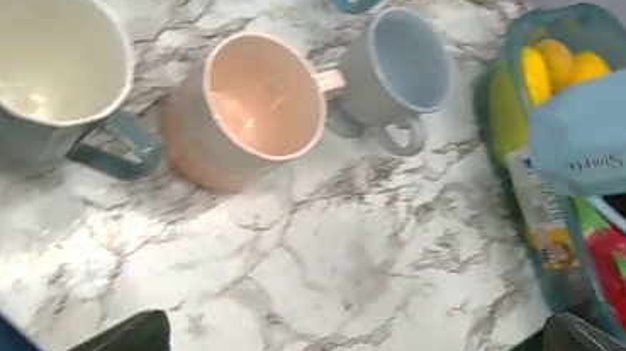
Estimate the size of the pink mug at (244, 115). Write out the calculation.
Actual span ~ 11.4 cm
Edges: (205, 186), (285, 42)
Span in the image = sqrt((285 - 205)**2 + (186 - 42)**2) = 165 px
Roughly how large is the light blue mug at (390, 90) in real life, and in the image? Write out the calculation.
Actual span ~ 10.2 cm
Edges: (374, 138), (417, 16)
Span in the image = sqrt((417 - 374)**2 + (138 - 16)**2) = 129 px
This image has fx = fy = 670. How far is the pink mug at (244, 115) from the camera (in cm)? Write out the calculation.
Distance = focal length * actual span / span in the image = 670 * 11.4 / 165 = 46.3 cm
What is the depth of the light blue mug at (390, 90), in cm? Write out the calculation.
Distance = focal length * actual span / span in the image = 670 * 10.2 / 129 = 53.0 cm
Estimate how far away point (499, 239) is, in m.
0.68
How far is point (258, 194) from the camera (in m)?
0.51
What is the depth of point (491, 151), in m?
0.69
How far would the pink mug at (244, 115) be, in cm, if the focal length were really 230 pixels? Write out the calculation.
Distance = focal length * actual span / span in the image = 230 * 11.4 / 165 = 15.9 cm
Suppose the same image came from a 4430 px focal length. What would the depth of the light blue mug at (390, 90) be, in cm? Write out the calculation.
Distance = focal length * actual span / span in the image = 4430 * 10.2 / 129 = 350.3 cm
